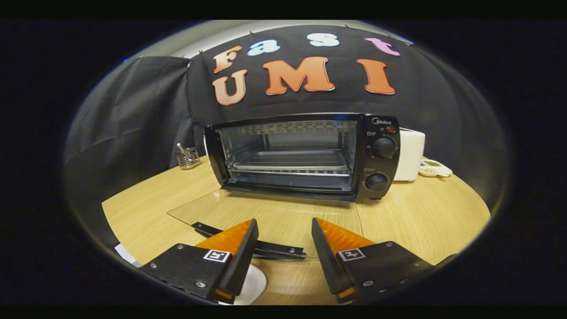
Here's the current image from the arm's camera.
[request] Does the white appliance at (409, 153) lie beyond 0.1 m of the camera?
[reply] yes
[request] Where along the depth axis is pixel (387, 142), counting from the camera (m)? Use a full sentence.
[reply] Relative to the camera, pixel (387, 142) sits at a depth of 0.172 m.
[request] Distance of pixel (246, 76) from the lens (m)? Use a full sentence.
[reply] Pixel (246, 76) lies at roughly 0.839 m from the camera.
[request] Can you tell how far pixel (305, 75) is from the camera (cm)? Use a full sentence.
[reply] Pixel (305, 75) has a depth from the camera of 73.6 cm.
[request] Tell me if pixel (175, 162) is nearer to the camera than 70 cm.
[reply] no
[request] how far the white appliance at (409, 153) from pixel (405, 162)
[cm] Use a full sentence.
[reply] Going straight from the white appliance at (409, 153) to pixel (405, 162) covers 2.7 cm.
